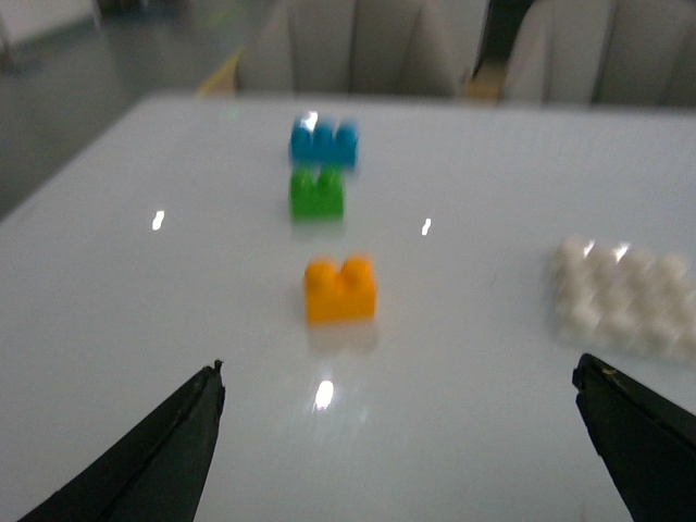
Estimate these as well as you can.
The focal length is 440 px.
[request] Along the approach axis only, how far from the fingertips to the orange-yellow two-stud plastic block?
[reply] 0.236 m.
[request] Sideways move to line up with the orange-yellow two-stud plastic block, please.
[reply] 0.016 m to the left.
